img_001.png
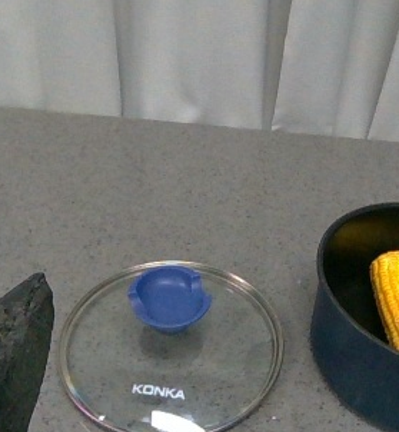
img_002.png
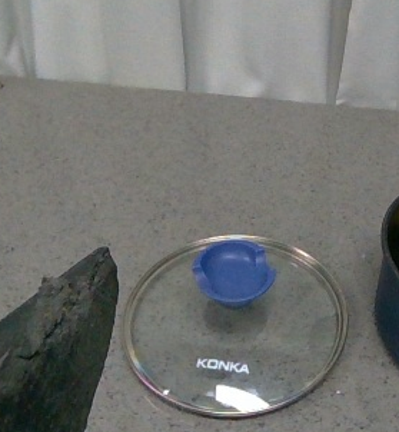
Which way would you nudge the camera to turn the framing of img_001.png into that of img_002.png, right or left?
left

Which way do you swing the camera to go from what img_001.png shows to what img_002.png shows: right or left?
left

